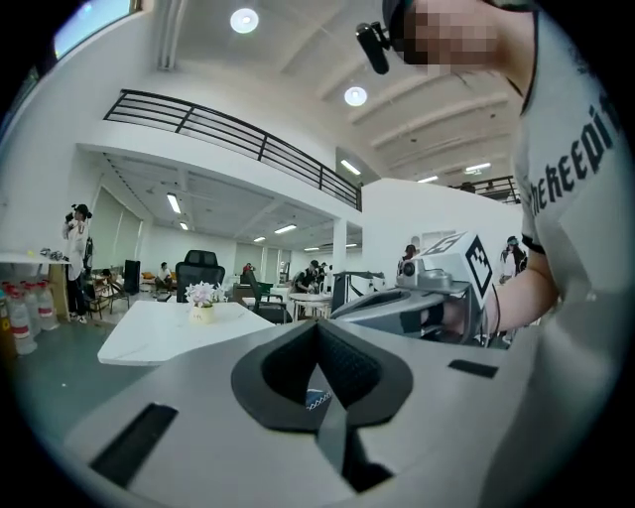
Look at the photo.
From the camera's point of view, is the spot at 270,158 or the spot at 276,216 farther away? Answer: the spot at 276,216
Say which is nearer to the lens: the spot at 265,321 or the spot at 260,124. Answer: the spot at 265,321
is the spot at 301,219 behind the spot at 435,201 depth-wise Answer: yes
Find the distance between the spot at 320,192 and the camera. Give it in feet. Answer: 10.7 ft
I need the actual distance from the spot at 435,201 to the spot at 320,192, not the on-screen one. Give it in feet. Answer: 8.6 ft
